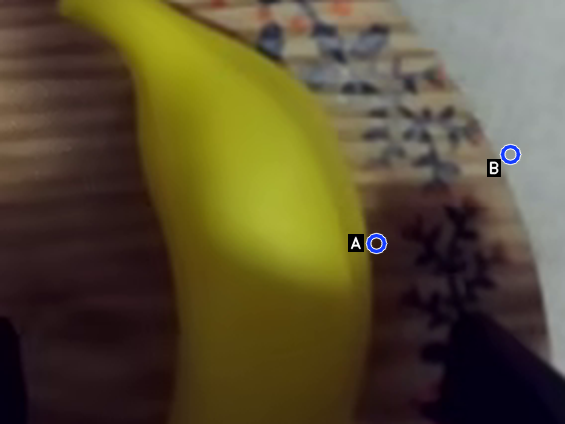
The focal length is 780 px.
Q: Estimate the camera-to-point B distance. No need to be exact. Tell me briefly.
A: I'd estimate 16 centimetres.
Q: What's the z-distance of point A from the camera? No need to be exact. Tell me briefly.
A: Somewhere near 15 centimetres.
